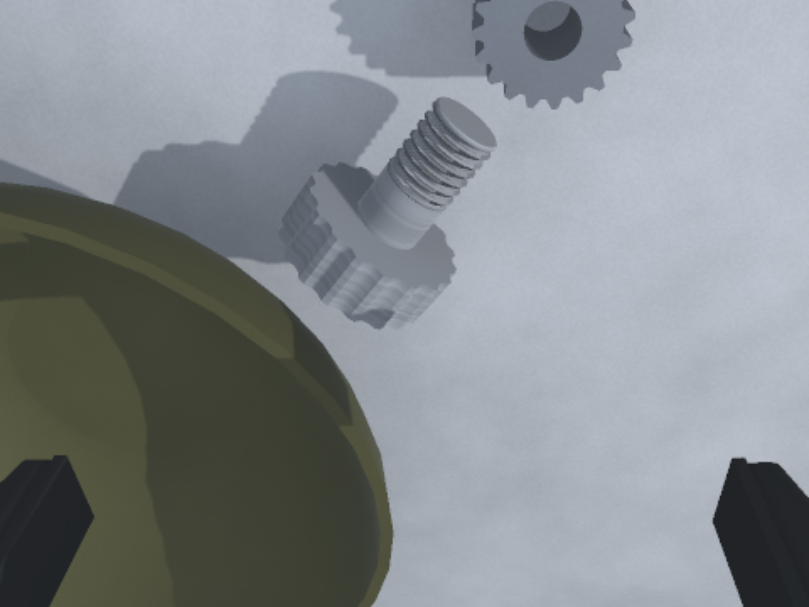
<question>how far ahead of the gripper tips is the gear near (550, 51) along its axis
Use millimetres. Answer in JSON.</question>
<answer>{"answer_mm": 62}</answer>
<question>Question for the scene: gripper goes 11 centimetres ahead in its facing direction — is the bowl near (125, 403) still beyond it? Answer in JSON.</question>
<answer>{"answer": false}</answer>
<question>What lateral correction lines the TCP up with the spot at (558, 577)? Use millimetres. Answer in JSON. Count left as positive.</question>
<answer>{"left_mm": -50}</answer>
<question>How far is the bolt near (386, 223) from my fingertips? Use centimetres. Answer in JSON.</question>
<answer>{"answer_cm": 5.6}</answer>
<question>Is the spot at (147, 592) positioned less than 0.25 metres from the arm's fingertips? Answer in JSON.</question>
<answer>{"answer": true}</answer>
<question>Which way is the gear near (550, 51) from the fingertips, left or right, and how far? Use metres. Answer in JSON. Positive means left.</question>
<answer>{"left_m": -0.027}</answer>
